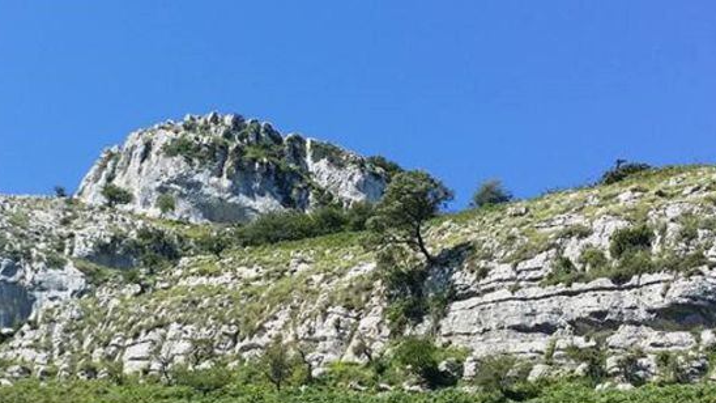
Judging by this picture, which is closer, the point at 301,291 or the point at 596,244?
the point at 596,244

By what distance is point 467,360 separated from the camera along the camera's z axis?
192 ft

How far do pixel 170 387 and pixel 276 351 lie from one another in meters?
7.57

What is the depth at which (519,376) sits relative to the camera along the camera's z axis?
52.9m

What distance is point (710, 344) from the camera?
174 ft

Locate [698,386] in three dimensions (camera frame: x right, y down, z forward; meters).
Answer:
(15.61, 8.60, 46.78)

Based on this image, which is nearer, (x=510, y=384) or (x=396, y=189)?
(x=510, y=384)

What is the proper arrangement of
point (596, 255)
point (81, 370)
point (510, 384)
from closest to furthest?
point (510, 384) → point (596, 255) → point (81, 370)

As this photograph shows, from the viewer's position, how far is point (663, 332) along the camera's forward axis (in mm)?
55120

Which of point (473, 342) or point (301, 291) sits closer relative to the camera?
point (473, 342)

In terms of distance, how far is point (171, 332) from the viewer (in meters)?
76.3

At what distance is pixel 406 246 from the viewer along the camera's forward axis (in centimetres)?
7464

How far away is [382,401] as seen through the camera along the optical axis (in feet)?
169

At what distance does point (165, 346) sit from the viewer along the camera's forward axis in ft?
245

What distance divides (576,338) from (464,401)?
10433mm

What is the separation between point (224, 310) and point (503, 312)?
25790mm

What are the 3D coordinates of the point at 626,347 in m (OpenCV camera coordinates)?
(14.57, 8.03, 54.95)

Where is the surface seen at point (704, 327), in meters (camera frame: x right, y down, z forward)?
(18.57, 6.87, 54.75)

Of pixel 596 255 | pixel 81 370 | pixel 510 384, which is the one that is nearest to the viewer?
pixel 510 384

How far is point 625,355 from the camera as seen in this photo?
176 feet

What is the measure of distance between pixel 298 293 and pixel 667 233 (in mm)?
27731

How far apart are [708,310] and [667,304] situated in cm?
210

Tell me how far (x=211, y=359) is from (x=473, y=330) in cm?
2053
